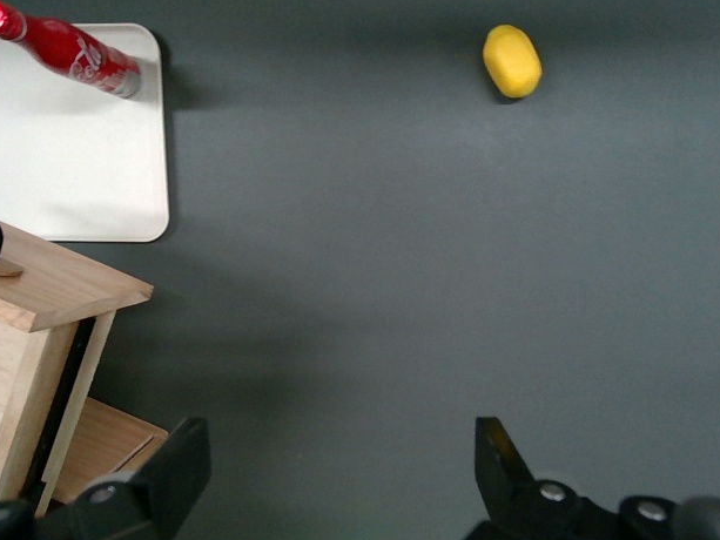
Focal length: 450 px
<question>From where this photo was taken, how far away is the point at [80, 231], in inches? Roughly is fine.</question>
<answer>I'd estimate 24 in.</answer>
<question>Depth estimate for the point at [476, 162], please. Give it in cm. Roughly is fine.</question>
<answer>57 cm.</answer>
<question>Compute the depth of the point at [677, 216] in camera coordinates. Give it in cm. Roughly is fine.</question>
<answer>56 cm, roughly.</answer>
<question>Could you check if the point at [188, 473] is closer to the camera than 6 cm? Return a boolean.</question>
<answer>False</answer>
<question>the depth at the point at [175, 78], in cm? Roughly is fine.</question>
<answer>It's about 57 cm away.</answer>
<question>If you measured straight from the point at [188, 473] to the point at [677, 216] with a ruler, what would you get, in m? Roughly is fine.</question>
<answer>The distance is about 0.64 m.</answer>
